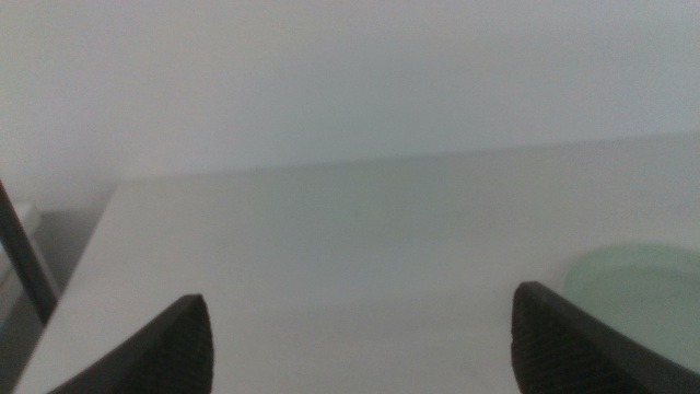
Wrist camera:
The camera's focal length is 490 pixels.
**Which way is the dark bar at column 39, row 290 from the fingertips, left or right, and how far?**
Left by 0.289 m

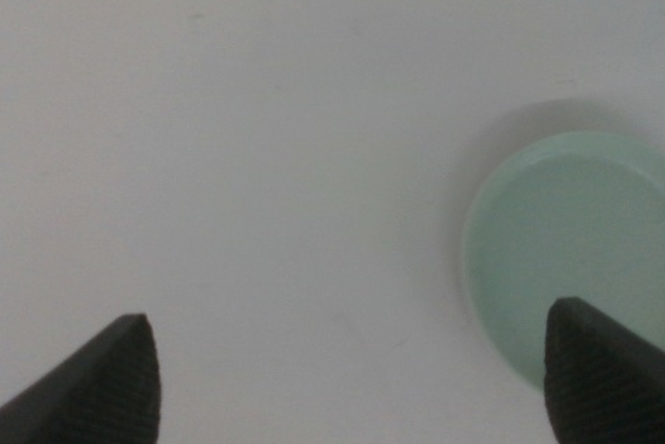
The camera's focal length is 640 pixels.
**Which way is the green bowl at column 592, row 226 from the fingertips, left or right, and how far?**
Right by 0.177 m

